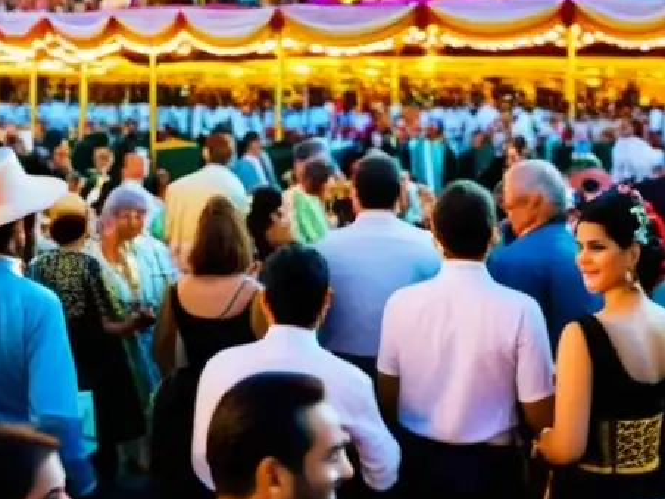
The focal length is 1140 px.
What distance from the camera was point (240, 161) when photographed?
9.46 metres

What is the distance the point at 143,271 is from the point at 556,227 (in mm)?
2194

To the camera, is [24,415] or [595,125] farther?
[595,125]

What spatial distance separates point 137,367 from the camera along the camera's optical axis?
17.6ft

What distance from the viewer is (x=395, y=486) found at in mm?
3716

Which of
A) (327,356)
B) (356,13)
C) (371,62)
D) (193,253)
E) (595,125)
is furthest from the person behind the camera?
(371,62)

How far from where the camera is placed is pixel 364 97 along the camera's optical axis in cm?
2537

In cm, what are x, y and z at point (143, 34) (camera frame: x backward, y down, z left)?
(-1271, -242, 213)

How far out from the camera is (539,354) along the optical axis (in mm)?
3386

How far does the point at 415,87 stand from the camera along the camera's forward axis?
26010 mm

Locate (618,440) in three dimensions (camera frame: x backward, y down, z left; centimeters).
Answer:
(-302, 49, -74)

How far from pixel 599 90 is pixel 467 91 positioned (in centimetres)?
290

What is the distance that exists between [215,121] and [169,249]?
14580mm

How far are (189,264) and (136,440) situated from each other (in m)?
2.08

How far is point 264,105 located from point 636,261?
75.8ft

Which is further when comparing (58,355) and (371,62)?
(371,62)

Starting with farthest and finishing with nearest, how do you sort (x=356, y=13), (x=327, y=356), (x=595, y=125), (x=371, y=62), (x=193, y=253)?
(x=371, y=62) → (x=595, y=125) → (x=356, y=13) → (x=193, y=253) → (x=327, y=356)

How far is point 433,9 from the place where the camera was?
11779 millimetres

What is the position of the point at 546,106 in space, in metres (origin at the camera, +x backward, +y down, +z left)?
(-24.56, -3.09, -4.64)

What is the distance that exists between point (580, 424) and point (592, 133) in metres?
15.6

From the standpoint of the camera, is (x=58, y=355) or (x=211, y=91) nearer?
(x=58, y=355)

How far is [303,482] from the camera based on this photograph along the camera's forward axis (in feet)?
5.87

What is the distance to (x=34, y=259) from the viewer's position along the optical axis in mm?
4771
